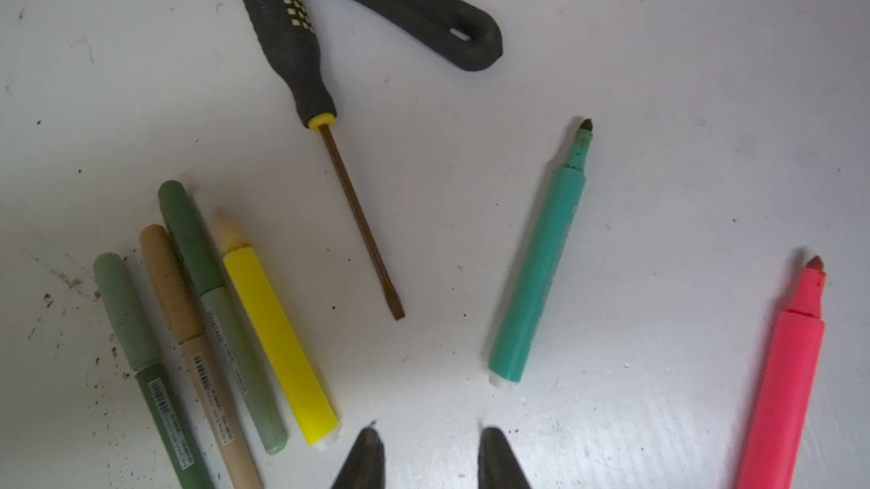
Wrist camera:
Input: In pixel coordinates, is x of the pink pen at (778, 426) minus x of the teal pen at (538, 268) positive or negative?
Output: positive
Input: From the camera's view, if a tape measure were pulled out from the gripper to reach the pink pen at (778, 426), which way would it extend, left or right?
Output: right
